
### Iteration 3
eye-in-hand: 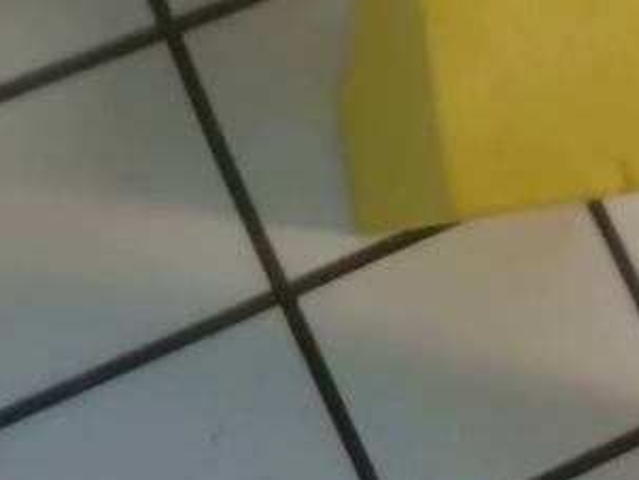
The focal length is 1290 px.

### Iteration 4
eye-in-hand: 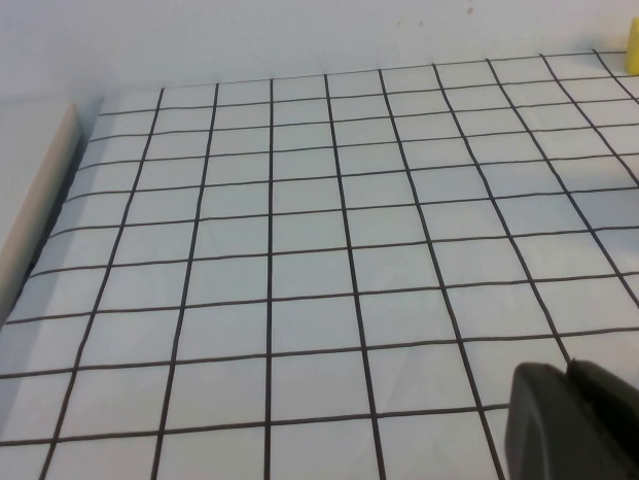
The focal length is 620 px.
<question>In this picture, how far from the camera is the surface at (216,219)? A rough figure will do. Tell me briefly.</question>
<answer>Its depth is about 43 cm.</answer>
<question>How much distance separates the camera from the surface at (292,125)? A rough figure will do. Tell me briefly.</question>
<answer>Its depth is about 52 cm.</answer>
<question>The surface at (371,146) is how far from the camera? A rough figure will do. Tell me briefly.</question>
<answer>49 cm or so.</answer>
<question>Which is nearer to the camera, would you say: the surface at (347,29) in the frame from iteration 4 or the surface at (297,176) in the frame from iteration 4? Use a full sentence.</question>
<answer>The surface at (297,176) in the frame from iteration 4 is nearer the lens.</answer>
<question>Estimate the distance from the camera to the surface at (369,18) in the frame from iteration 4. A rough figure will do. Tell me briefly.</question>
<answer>That's 57 cm.</answer>
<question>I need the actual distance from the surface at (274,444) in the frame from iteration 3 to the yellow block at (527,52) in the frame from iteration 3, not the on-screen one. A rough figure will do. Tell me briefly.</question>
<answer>About 8 cm.</answer>
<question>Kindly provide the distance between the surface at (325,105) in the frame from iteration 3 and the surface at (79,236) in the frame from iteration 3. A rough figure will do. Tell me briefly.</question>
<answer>Best guess: 5 cm.</answer>
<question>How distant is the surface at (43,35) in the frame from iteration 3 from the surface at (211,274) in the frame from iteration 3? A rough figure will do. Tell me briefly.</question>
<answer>Straight line: 5 cm.</answer>
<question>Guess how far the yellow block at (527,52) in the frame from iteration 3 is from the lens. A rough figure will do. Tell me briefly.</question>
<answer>19 cm from the camera.</answer>
